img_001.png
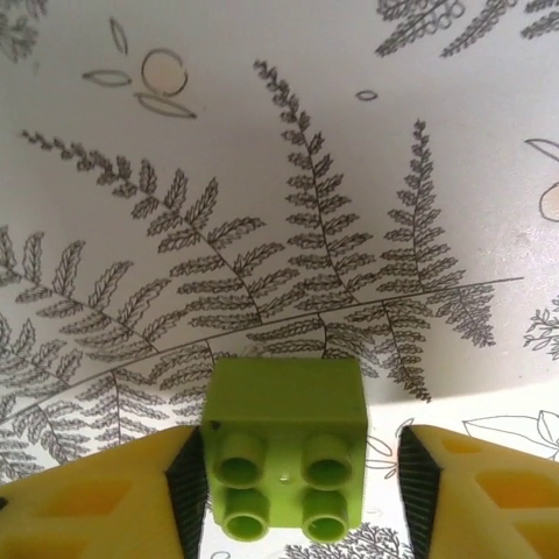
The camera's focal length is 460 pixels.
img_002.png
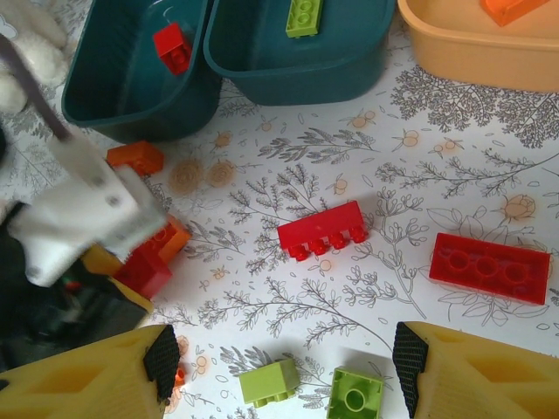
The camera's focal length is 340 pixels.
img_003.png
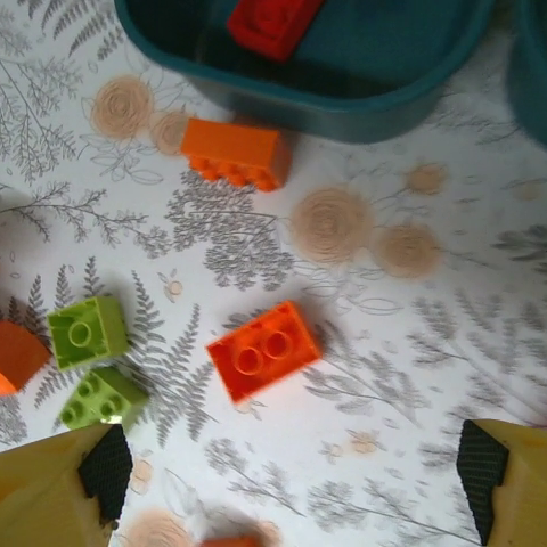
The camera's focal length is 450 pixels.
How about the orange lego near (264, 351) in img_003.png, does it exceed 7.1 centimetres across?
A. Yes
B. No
B
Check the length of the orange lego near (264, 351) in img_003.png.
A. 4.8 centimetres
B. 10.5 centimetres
A
